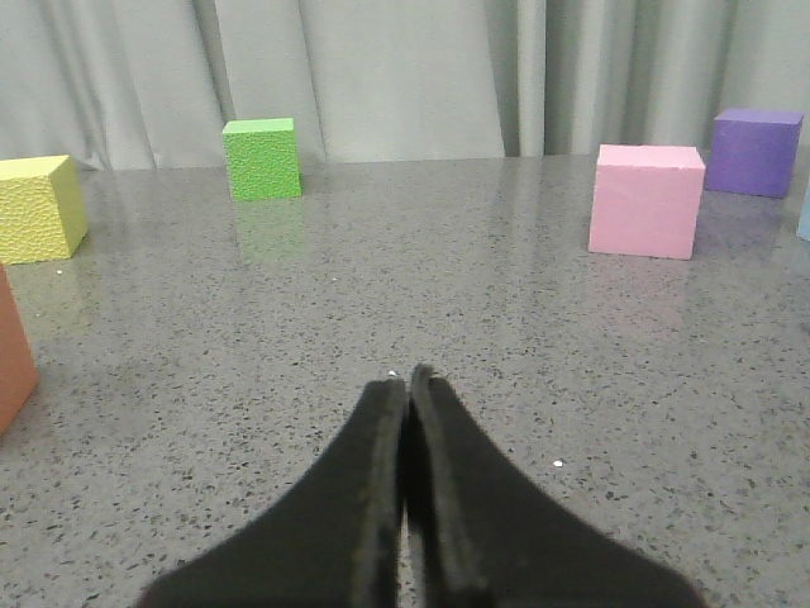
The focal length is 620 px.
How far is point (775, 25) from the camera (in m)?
0.653
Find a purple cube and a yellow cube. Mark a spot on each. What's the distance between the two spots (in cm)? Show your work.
Purple cube: pixel (754, 142), depth ≈ 50.5 cm
Yellow cube: pixel (43, 221), depth ≈ 42.7 cm
Offset in the image plane ≈ 53.3 cm
Depth offset = 50.5 - 42.7 = 7.8 cm
Distance = √(offset in the image plane² + depth offset²) = √(53.3² + 7.8²) = 53.9 cm
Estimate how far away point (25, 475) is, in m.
0.234
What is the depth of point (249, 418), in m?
0.261
